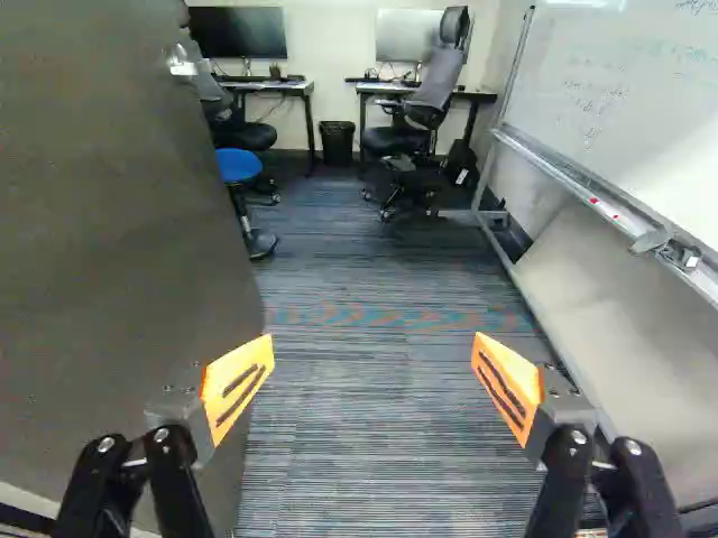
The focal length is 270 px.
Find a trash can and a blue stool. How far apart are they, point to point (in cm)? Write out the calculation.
Trash can: at (338, 133), depth ≈ 277.8 cm
Blue stool: at (240, 167), depth ≈ 132.8 cm
Offset across the image ≈ 101.7 cm
Depth offset = 277.8 − 132.8 = 145.0 cm
Distance = √(offset across the image² + depth offset²) = √(101.7² + 145.0²) = 177.1 cm
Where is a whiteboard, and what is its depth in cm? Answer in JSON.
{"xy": [617, 84], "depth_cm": 85.5}
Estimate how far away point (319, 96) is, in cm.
275.9
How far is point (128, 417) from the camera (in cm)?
37.1
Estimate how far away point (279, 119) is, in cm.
293.5
